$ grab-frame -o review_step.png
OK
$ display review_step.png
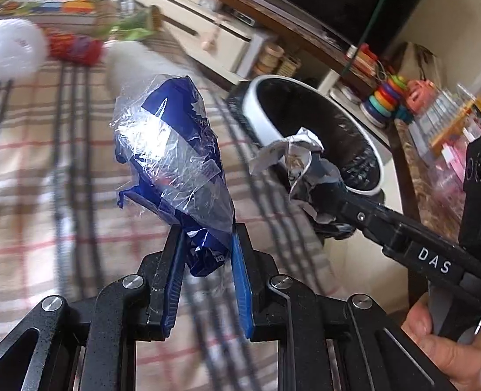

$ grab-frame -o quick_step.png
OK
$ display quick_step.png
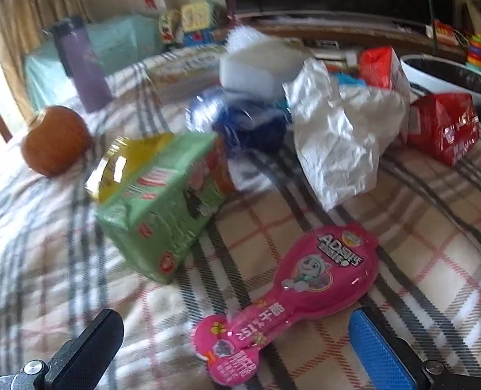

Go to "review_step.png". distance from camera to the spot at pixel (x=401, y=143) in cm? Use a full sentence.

The z-distance from the camera to the spot at pixel (x=401, y=143) is 71.5 centimeters.

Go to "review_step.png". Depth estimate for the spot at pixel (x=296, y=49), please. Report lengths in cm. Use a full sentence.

The image puts the spot at pixel (x=296, y=49) at a depth of 123.8 centimeters.

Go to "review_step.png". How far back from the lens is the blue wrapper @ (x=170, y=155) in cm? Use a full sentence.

From the lens, the blue wrapper @ (x=170, y=155) is about 11.4 centimeters away.

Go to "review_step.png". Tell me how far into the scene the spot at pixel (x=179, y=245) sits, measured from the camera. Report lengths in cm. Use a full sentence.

The distance from the camera to the spot at pixel (x=179, y=245) is 10.5 centimeters.

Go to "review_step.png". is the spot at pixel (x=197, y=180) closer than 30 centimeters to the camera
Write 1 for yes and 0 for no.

1

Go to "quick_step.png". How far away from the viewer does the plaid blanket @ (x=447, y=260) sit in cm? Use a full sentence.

As far as I can tell, the plaid blanket @ (x=447, y=260) is 11.2 centimeters from the camera.

